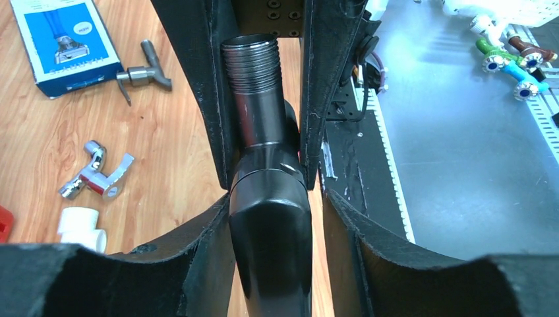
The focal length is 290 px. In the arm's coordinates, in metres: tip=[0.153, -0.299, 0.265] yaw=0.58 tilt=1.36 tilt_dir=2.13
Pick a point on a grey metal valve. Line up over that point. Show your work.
Grey metal valve: at (138, 76)
Going straight down, the gripper lands at: (281, 194)
Error right in the picture ≈ -0.203 m
Error up in the picture ≈ 0.265 m
Picture right, in the arm's axes = (cos(yaw), sin(yaw)) = (cos(0.58), sin(0.58)) = (0.836, 0.548)
Picture up, in the arm's axes = (-sin(yaw), cos(yaw)) = (-0.548, 0.836)
Move = error right × picture right + error up × picture up = -0.203 × (0.836, 0.548) + 0.265 × (-0.548, 0.836) = (-0.315, 0.110) m
Target = tip + move = (0.153, -0.299) + (-0.315, 0.110) = (-0.162, -0.189) m
Distance to move = √((-0.315)² + 0.110²) = 0.334 m
Lined up before moving (within 0.02 m)? 0.334 ≥ 0.02, so no
